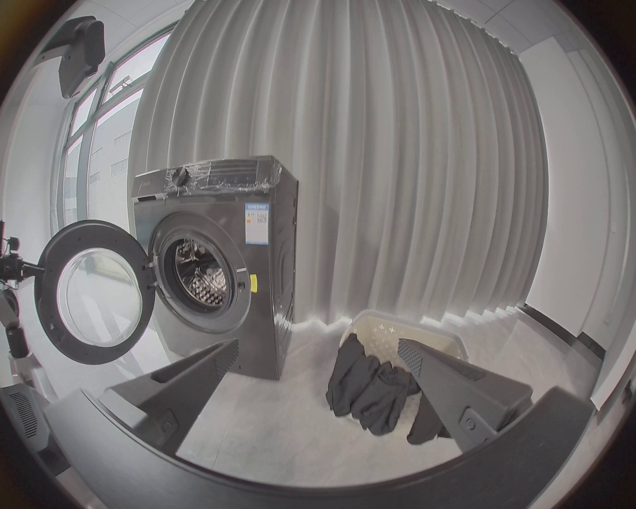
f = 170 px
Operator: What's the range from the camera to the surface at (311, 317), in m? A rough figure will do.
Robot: Around 1.05 m
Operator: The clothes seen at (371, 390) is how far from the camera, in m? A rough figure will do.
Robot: Around 0.32 m
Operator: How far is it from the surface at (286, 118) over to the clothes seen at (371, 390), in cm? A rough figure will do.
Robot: Around 116 cm
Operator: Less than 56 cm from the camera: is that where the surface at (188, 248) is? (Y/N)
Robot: N
